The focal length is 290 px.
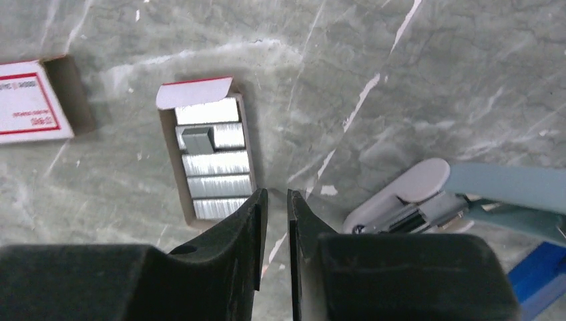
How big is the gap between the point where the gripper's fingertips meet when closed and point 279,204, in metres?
0.015

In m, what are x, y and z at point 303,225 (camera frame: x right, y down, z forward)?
(0.005, 0.021, 0.093)

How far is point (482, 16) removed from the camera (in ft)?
0.396

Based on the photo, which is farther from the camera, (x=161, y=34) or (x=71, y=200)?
(x=71, y=200)

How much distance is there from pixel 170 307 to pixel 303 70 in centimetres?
11.4

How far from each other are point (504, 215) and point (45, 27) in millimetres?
221

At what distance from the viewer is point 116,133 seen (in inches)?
6.09

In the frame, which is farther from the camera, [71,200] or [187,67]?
[71,200]

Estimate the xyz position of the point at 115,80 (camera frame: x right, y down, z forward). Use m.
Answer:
(-0.086, -0.039, 0.144)

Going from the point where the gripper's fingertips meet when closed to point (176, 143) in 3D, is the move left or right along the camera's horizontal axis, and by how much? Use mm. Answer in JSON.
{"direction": "left", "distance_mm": 51}

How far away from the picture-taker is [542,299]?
157 mm

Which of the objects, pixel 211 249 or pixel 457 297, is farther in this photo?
pixel 211 249

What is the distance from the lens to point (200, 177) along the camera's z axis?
0.515ft

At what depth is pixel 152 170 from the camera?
0.530 feet

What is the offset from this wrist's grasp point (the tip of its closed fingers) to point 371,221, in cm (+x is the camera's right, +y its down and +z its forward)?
(5.1, 1.5, 0.8)

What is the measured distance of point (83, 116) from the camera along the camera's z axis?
0.484 ft

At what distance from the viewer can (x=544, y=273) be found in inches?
6.05

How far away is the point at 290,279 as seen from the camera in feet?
0.602

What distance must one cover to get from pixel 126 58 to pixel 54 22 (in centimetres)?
3.6

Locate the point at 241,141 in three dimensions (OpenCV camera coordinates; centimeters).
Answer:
(-2.3, -0.9, 14.4)

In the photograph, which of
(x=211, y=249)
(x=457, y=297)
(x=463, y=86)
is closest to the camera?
(x=457, y=297)

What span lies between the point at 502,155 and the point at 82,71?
0.213 metres

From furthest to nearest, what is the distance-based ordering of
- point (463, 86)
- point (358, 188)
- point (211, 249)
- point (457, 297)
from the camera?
point (358, 188) → point (463, 86) → point (211, 249) → point (457, 297)

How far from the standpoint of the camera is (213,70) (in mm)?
138

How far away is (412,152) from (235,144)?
0.089 m

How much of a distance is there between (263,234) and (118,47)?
11.7cm

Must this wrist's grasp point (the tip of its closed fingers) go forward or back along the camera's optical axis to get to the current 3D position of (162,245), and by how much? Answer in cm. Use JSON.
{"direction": "forward", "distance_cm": 3.2}
